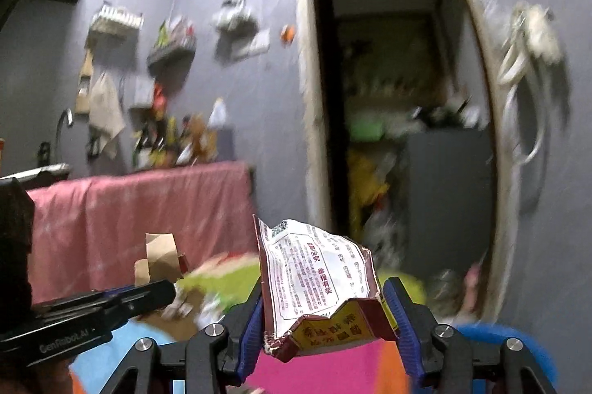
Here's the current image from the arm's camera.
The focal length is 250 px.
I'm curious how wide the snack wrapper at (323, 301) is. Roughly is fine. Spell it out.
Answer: Five centimetres
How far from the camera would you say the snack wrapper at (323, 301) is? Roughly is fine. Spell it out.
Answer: Nine centimetres
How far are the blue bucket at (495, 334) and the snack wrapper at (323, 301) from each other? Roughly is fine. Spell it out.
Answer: Forty-six centimetres
